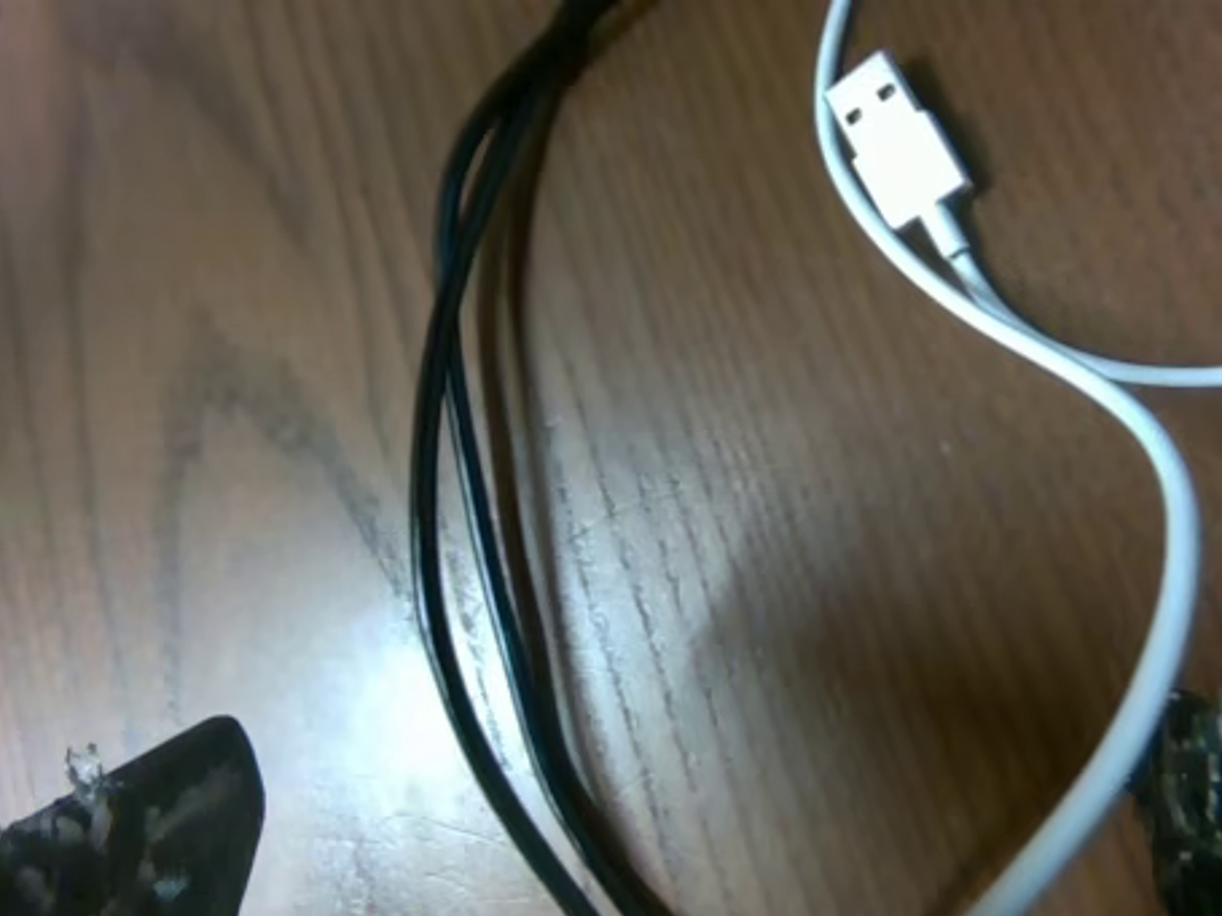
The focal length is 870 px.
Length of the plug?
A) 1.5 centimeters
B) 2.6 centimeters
B
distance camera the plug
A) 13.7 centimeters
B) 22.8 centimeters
A
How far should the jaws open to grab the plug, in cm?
1.4 centimeters
